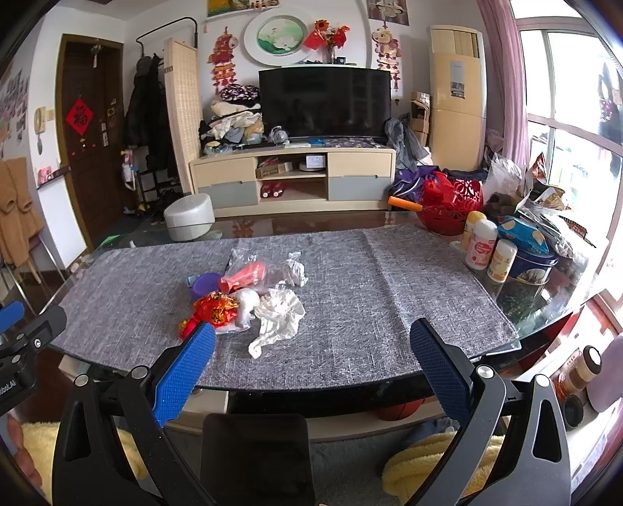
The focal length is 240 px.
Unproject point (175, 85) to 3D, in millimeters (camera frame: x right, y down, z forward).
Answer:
(-908, -1140, 1103)

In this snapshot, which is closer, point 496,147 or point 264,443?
point 264,443

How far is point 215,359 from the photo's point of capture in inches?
11.47

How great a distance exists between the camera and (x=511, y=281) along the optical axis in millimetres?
386

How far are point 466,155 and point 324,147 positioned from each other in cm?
113.0

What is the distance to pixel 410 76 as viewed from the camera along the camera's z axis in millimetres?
1549

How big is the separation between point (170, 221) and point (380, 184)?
4.630ft

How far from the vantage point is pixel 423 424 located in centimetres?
45.9

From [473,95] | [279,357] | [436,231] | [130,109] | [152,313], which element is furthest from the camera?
[130,109]

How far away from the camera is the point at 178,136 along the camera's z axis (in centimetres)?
130.6

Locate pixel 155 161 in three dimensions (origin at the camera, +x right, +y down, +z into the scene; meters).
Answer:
(-1.400, -0.852, 1.706)

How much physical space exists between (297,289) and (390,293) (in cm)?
16.1

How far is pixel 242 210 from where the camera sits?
1693mm

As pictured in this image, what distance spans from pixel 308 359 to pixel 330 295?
0.132m

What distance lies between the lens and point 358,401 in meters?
0.388

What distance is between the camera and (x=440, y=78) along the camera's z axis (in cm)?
129.2

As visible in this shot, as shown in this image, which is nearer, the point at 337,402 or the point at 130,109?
the point at 337,402

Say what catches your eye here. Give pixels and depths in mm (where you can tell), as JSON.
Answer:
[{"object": "blue tin", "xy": [534, 265]}, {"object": "red basket", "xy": [452, 206], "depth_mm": 492}]
